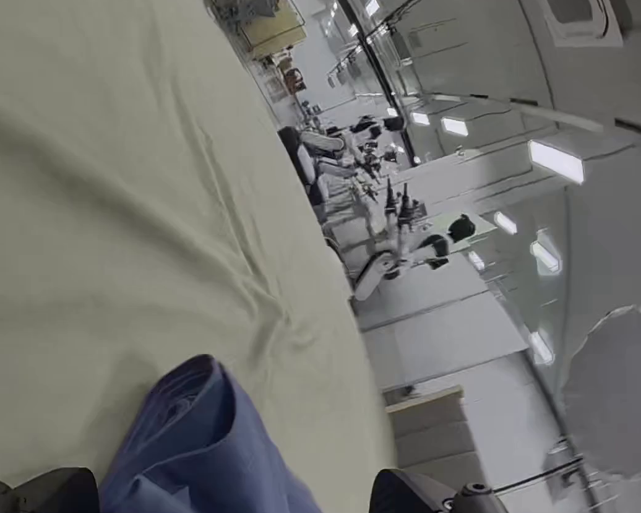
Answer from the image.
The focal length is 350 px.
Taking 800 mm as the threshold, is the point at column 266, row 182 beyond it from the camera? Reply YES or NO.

NO

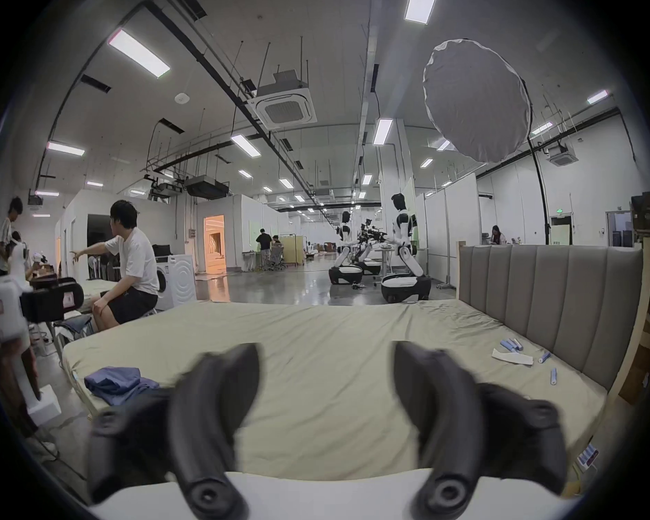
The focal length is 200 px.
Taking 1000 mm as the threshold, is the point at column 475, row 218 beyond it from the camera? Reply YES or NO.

YES

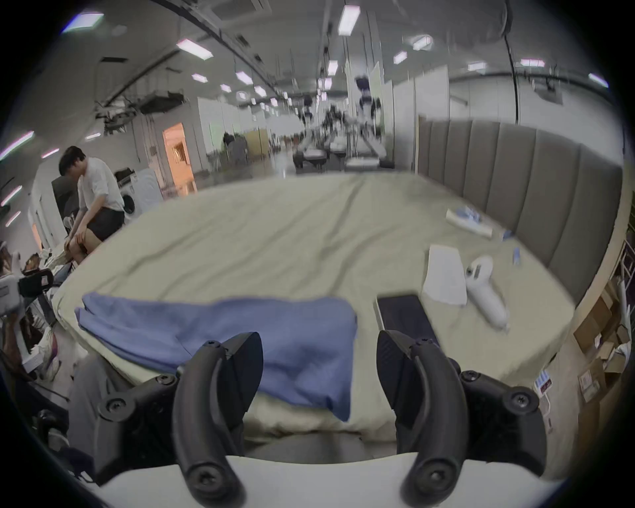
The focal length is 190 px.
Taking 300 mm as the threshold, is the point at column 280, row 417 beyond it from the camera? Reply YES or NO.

NO

